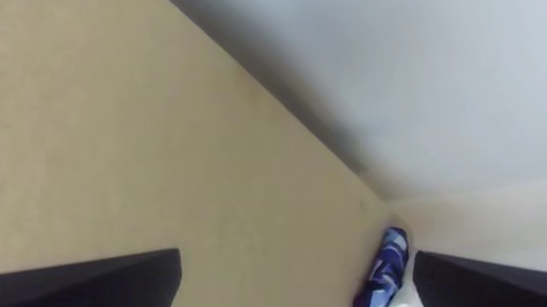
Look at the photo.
Need the farther of pixel <452, 9> and pixel <49, 129> from the camera.
Answer:
pixel <452, 9>
Pixel <387, 252> and pixel <319, 170>: which of them is farther from the lens?
Answer:
pixel <387, 252>
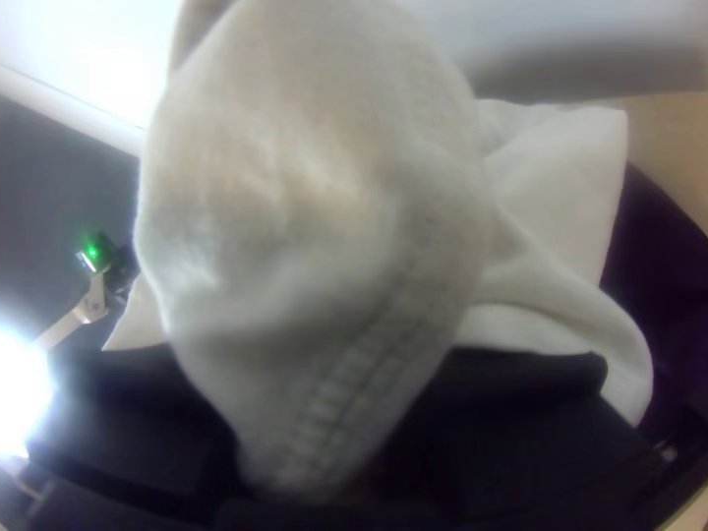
Need the farther of pixel <90, 15> and pixel <77, 122> from the camera.
Answer:
pixel <77, 122>
Pixel <94, 83> and pixel <56, 148>: which of them is farther from the lens?
Answer:
pixel <56, 148>
